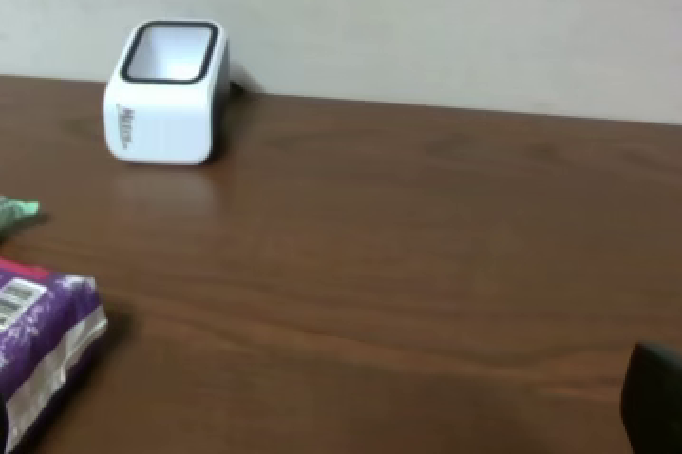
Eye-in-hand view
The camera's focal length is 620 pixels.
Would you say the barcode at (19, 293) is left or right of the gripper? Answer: left
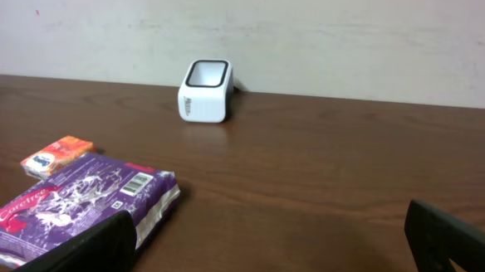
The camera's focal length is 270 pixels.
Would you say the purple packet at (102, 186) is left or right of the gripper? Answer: left
